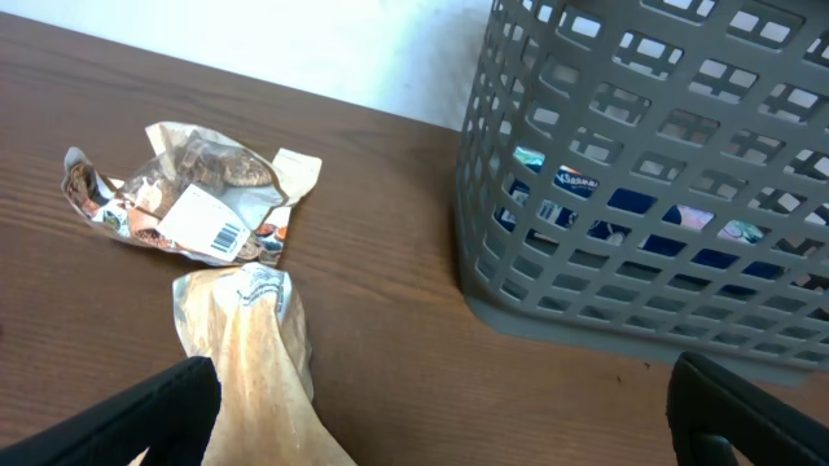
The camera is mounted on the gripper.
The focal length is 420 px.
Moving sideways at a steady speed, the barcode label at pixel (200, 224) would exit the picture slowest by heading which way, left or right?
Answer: right
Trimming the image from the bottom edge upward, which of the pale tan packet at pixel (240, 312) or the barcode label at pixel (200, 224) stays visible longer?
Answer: the barcode label
